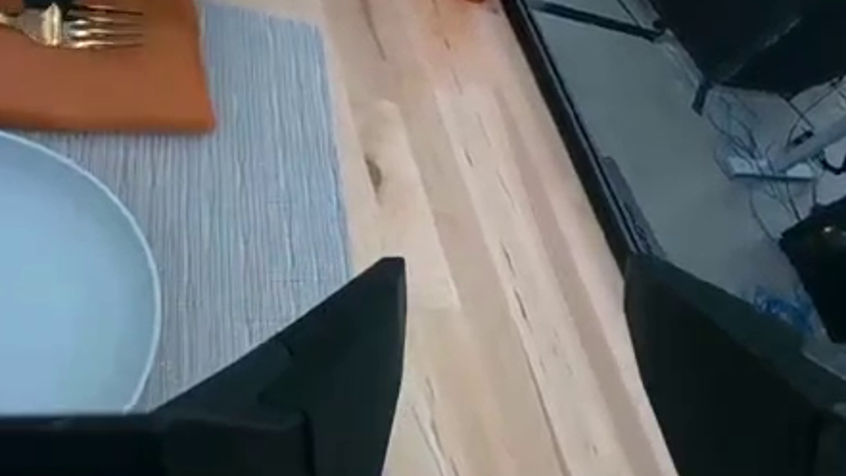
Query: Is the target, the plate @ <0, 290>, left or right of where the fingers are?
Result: Left!
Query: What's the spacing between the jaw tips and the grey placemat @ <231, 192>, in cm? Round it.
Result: approx 32 centimeters
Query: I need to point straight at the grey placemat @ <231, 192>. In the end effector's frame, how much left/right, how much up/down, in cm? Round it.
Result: Shift 15 centimeters left and 10 centimeters down.
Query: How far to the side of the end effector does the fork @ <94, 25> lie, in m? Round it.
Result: From here, 0.24 meters left.
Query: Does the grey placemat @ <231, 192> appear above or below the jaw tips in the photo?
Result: In the photo, the grey placemat @ <231, 192> is above the jaw tips.
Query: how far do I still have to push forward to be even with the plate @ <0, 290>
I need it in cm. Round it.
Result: Looks like 16 centimeters.
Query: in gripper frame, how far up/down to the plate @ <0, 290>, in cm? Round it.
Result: The gripper should go 10 centimeters down.
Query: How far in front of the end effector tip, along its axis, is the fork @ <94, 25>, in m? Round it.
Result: 0.30 meters ahead.
